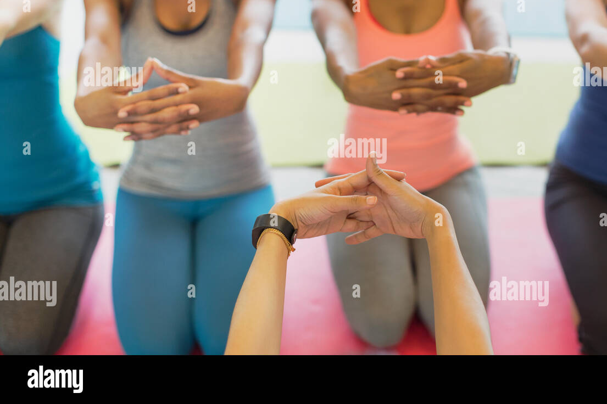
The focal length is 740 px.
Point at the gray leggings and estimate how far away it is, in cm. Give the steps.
Pixel: (408, 265)
Opposite edges: (347, 318), (485, 201)
Apparent span = sqrt((485 - 347)**2 + (318 - 201)**2) = 181 px
Actual span ~ 44.8 cm
Distance = focal length * actual span / apparent span = 740 * 44.8 / 181 = 183.2 cm
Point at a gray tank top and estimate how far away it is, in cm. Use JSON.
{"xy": [207, 142], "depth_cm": 185.2}
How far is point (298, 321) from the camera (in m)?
1.960
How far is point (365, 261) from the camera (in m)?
1.831
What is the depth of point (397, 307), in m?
1.836
